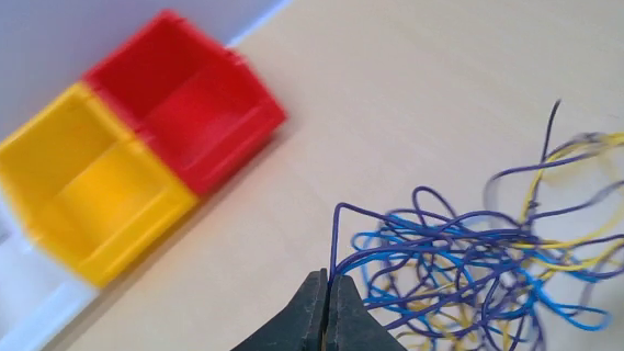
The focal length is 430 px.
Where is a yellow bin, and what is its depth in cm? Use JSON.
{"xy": [93, 197], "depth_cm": 47.1}
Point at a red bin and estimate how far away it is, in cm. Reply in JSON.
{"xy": [190, 97], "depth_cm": 50.2}
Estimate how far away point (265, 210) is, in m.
0.419
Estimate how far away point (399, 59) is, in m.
0.458
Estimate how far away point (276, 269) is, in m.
0.390
